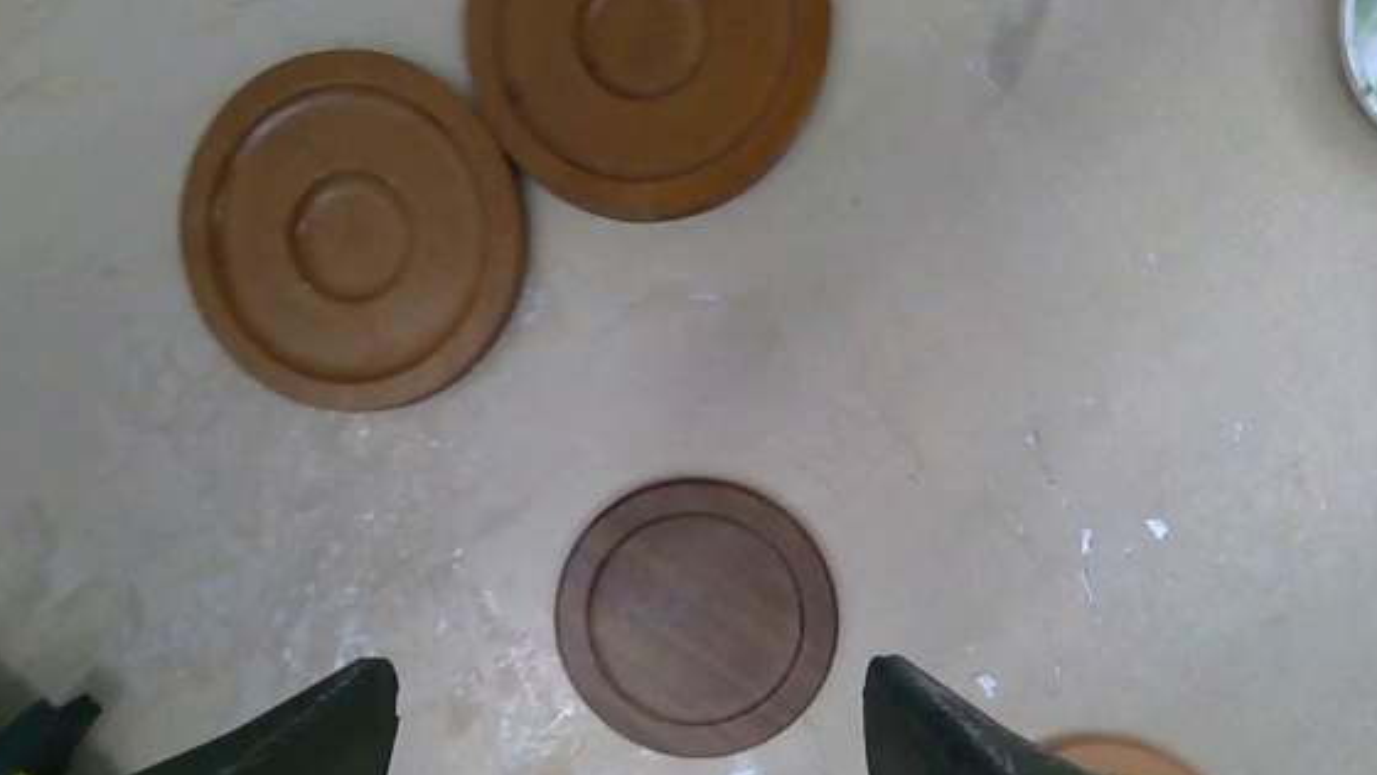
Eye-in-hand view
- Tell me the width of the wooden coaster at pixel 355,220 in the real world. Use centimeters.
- 10.7 cm
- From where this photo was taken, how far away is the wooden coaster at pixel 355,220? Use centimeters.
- Close to 29.7 cm.
